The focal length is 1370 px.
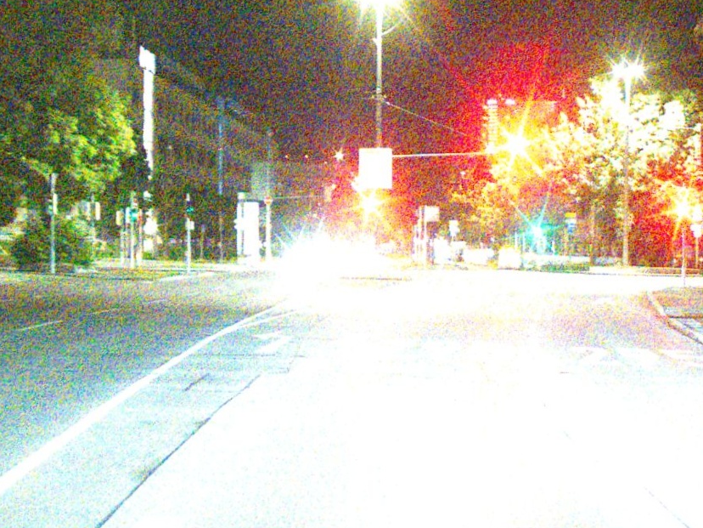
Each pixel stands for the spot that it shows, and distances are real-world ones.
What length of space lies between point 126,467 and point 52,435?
170 centimetres

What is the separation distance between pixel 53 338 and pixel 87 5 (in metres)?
47.5

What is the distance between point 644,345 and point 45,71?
155 ft

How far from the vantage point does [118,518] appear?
7.88 metres

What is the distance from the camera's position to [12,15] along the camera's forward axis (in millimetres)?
63632

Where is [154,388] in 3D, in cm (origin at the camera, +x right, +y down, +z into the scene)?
(-214, 129, 1501)

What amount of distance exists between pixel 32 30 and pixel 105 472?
185 ft

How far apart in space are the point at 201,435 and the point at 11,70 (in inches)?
2135

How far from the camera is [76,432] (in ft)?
37.4

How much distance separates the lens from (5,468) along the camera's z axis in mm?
9483

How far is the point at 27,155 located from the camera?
215 feet

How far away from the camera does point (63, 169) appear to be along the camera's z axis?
64666 millimetres

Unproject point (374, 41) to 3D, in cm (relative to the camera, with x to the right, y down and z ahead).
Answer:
(106, -986, 6362)

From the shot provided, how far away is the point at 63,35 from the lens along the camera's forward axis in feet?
212

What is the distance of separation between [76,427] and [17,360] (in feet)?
21.2

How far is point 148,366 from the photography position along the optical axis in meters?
17.6

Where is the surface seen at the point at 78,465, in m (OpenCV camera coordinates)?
(-1.91, 1.34, 9.61)

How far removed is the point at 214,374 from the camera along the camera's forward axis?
1680cm

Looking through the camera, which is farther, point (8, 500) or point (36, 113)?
point (36, 113)
